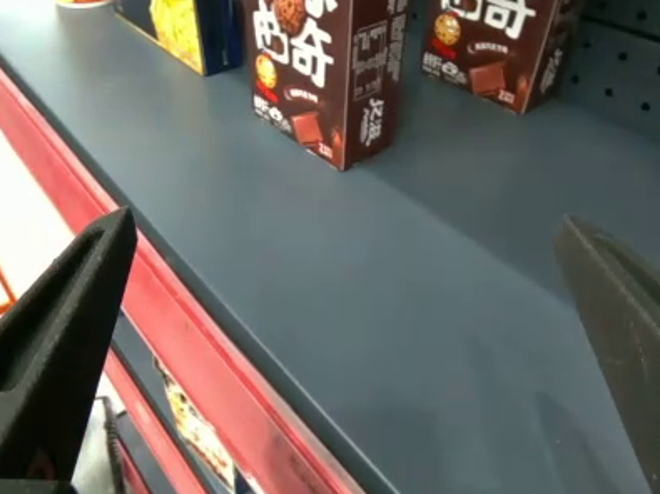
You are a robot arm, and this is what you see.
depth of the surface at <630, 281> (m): 0.101
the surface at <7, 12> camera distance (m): 0.523
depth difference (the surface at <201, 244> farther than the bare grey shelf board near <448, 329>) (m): 0.041
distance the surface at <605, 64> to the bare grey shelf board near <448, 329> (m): 0.238
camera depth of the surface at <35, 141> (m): 0.359
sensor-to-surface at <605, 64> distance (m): 0.380
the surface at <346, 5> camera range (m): 0.286
